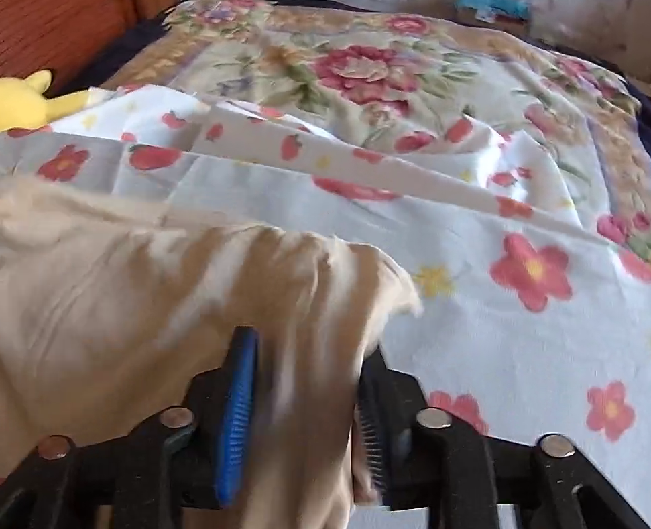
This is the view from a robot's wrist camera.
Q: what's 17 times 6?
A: 17 times 6 is 102.
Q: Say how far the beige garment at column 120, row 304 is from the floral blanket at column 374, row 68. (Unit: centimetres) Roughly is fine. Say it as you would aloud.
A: eighty-nine centimetres
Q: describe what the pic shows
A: Two black gripper jaws are at a draped beige cloth over a bed with floral and strawberry-print fabrics, with part of a yellow plush-looking object at the left edge.
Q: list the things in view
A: beige cloth, white printed sheet, floral bedding, yellow plush-looking object, black gripper jaws, reddish-brown wood
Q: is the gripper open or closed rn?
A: open, jaws apart
